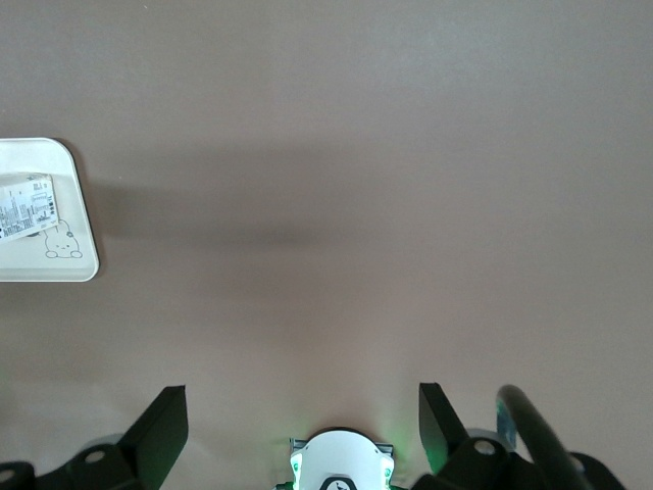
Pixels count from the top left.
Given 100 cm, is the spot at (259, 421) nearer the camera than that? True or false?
True
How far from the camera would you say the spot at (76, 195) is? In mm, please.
Its depth is about 572 mm.
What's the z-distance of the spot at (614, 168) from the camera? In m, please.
I'd estimate 0.51 m.
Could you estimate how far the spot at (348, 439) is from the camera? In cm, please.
Close to 69 cm.
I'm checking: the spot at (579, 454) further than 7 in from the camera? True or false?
False
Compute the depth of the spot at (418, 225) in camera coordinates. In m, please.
The camera is 0.56 m from the spot at (418, 225).
